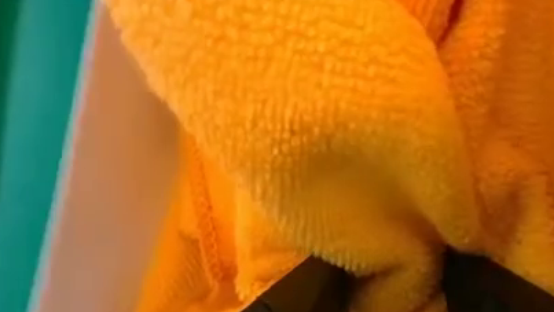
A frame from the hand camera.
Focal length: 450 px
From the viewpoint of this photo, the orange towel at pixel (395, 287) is 91 millimetres away.
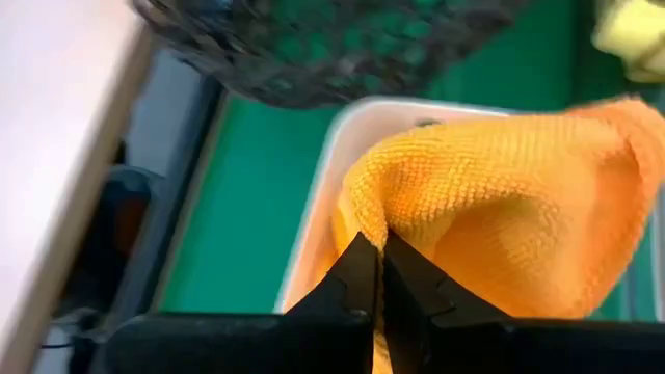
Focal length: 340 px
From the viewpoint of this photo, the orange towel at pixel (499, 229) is 117 millimetres away.
